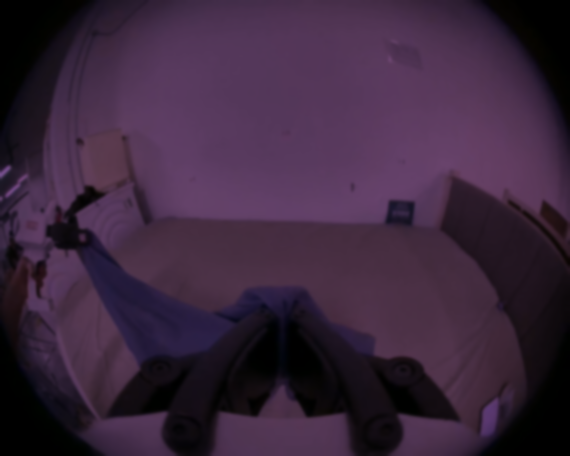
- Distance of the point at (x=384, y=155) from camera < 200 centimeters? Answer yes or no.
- Yes.
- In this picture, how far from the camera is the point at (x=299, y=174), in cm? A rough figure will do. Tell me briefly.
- It's roughly 84 centimeters from the lens.
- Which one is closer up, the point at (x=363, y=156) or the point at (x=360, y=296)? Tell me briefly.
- The point at (x=360, y=296), I think.
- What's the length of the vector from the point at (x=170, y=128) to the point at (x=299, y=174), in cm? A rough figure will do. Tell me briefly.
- That's roughly 91 centimeters.
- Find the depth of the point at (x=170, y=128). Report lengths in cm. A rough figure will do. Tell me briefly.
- The point at (x=170, y=128) sits about 81 centimeters away.
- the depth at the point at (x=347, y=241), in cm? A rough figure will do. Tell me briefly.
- The depth is 69 centimeters.
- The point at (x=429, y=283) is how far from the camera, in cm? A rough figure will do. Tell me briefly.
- 41 centimeters or so.
